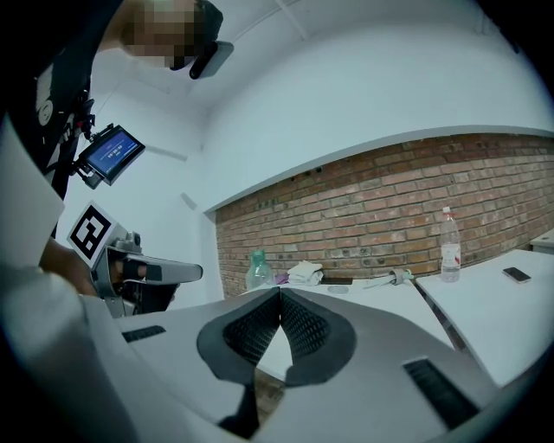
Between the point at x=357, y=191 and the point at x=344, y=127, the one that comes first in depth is the point at x=344, y=127.
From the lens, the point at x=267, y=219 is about 58cm away.
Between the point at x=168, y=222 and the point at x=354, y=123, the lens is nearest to the point at x=354, y=123.
